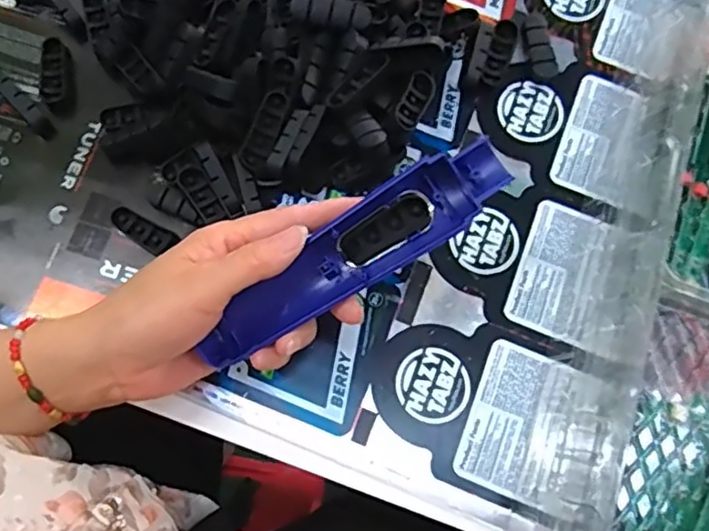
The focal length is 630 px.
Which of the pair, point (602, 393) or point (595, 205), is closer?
point (602, 393)

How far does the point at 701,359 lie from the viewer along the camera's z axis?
1.180 feet

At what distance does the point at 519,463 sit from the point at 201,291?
206 millimetres

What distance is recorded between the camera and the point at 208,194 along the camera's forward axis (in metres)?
0.373

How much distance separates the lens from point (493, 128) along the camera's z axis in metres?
0.420

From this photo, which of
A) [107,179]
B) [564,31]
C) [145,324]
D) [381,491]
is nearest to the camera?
[145,324]

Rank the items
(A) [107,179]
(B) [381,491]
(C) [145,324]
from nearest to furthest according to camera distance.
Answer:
(C) [145,324], (B) [381,491], (A) [107,179]

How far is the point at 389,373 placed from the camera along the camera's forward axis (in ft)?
1.209

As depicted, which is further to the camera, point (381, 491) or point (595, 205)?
point (595, 205)

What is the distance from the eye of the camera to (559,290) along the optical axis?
394 mm

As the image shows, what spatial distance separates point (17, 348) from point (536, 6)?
0.388 meters

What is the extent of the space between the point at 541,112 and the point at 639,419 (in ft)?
0.657

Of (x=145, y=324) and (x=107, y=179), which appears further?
(x=107, y=179)

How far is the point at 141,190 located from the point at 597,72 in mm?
311

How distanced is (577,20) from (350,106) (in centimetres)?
18.6

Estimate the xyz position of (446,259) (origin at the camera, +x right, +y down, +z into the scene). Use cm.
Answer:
(5.6, -0.4, 39.0)

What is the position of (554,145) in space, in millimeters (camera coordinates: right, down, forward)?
(130, -78, 419)

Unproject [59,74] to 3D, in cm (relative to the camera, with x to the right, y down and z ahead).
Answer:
(-19.1, -12.4, 39.6)

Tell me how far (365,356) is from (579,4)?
0.287 meters

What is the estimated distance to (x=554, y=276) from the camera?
0.396 metres

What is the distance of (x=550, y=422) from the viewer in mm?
367

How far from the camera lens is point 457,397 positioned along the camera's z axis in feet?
1.210

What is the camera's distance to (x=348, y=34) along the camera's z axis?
0.382 metres
